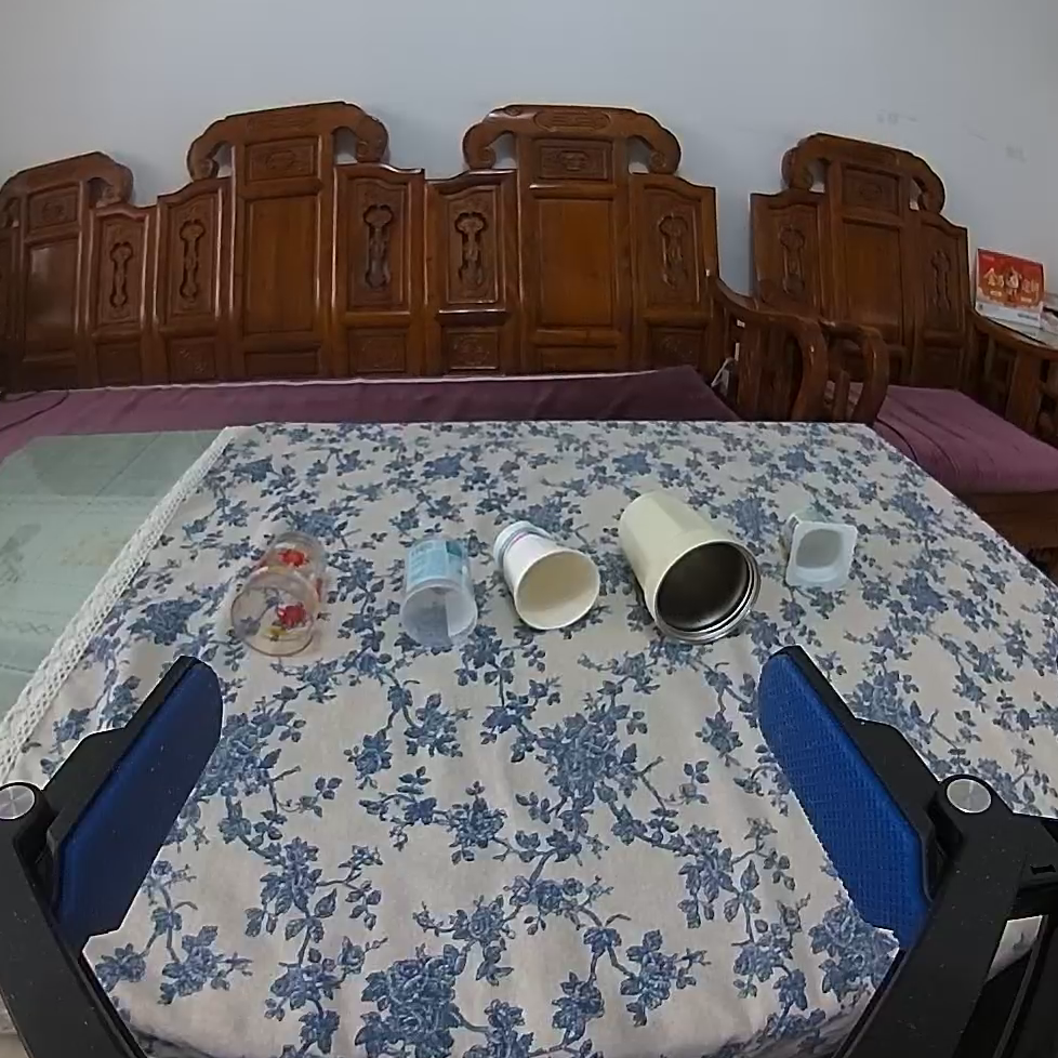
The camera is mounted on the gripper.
the white paper cup at (545, 577) width across - 9.1 centimetres
the small square white cup at (819, 550) camera depth - 56.0 centimetres
direct distance the white paper cup at (545, 577)–the floral tablecloth at (494, 817) - 20.3 centimetres
